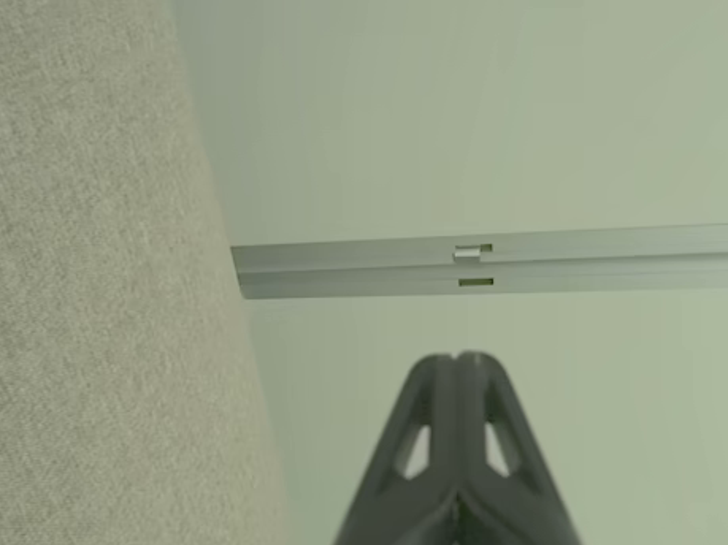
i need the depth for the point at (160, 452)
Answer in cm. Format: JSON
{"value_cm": 31.7}
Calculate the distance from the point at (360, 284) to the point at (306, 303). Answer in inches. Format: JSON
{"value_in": 2.5}
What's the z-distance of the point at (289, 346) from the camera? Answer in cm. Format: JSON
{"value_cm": 81.9}
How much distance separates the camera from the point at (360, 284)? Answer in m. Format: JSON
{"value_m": 0.768}
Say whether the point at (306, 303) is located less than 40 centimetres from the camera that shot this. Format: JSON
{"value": false}
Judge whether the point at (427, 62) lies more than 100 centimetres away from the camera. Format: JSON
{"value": false}
